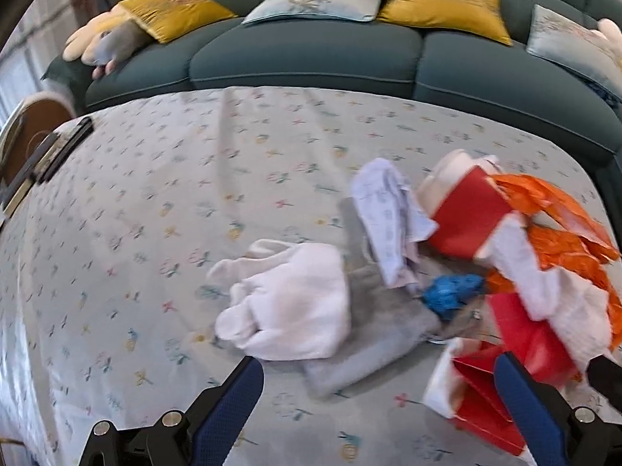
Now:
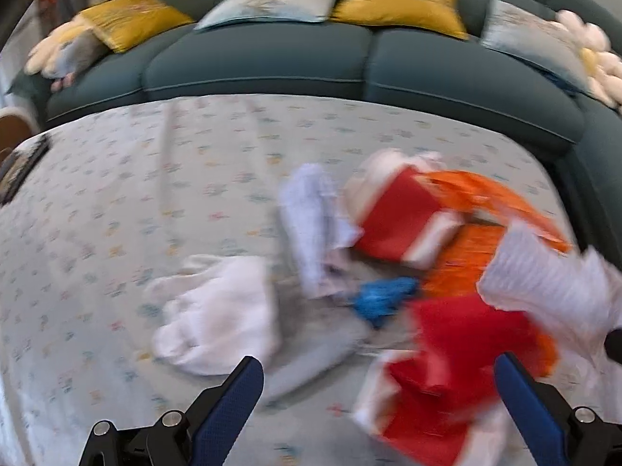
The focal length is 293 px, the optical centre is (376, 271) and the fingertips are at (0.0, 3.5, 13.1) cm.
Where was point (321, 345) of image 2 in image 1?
[391, 335]
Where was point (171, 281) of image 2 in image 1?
[236, 264]
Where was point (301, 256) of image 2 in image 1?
[376, 247]
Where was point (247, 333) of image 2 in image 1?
[321, 319]
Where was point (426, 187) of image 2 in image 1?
[496, 188]
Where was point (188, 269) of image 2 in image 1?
[254, 252]
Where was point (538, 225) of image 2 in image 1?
[593, 231]
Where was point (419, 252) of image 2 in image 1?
[488, 251]
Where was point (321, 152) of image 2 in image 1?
[385, 148]
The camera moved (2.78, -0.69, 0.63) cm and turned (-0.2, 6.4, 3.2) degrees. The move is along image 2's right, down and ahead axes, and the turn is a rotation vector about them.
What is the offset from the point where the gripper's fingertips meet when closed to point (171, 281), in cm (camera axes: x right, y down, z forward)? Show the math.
In image 1: (236, 264)
Lens distortion: too large to triangulate
Depth by eye ≈ 17.3 cm
Right of the camera ≈ -14.7 cm
Down from the camera ≈ 0.8 cm
From the fingertips = (right, down, depth) - fingertips = (-14.7, 0.8, 17.3) - (0.0, 3.5, 13.1) = (-14.7, -2.7, 4.2) cm
Between the fingers? no
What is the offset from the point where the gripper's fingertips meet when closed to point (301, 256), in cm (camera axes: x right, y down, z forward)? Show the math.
In image 1: (376, 247)
Lens distortion: small
Corrected for the turn = (376, 247) rotated by (0.2, -6.4, -3.2) degrees = (342, 247)
Parallax in x = 342 - 301 = 41 px
Pixels from centre = 342 - 376 = -34 px
Depth = (focal length * move right - pixels from centre * move ahead) / parallax = (293 * 2.78 - (-34) * 0.63) / 41 = (814.54 - (-21.42)) / 41 = 835.96 / 41 = 20.4 cm
Right of the camera = (x - centre x) * depth / focal length = (301 - 376) * 20.4 / 293 = -5.2 cm
Down from the camera = (y - centre y) * depth / focal length = (256 - 271) * 20.4 / 293 = -1.0 cm
From the fingertips = (right, down, depth) - fingertips = (-5.2, -1.0, 20.4) - (0.0, 3.5, 13.1) = (-5.2, -4.5, 7.3) cm
Between the fingers? no
